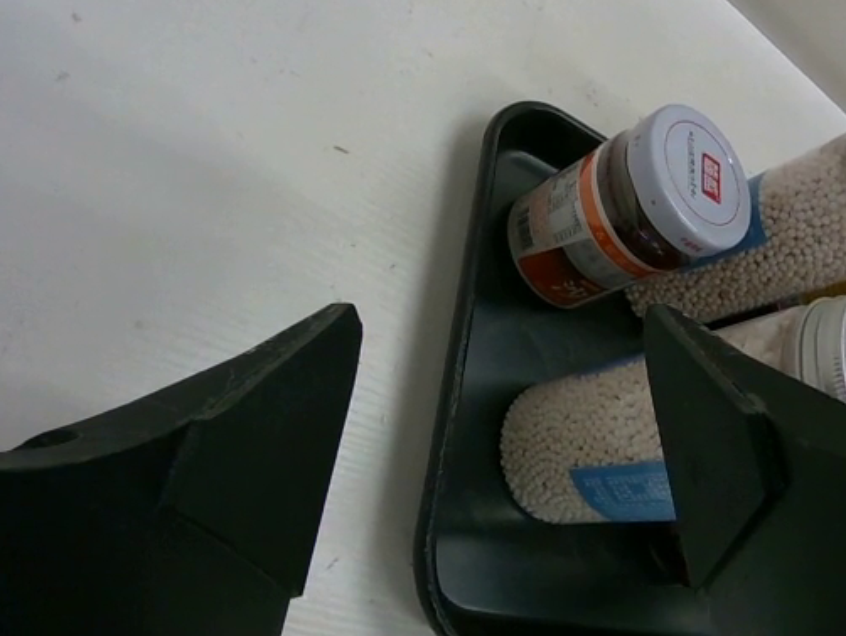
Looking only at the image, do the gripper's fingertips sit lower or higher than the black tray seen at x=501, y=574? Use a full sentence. In the image, the gripper's fingertips appear higher than the black tray seen at x=501, y=574.
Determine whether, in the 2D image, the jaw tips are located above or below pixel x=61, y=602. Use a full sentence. The jaw tips appear above pixel x=61, y=602 in the 2D image.
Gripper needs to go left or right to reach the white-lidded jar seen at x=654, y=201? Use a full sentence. From the hand's current position, the white-lidded jar seen at x=654, y=201 is to the right.
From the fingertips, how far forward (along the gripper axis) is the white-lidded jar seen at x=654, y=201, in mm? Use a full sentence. The forward offset of the white-lidded jar seen at x=654, y=201 from the gripper's fingertips along the gripper's axis is 83mm.
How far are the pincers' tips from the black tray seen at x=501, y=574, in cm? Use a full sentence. Distance from the claw tips to the black tray seen at x=501, y=574 is estimated at 15.1cm.
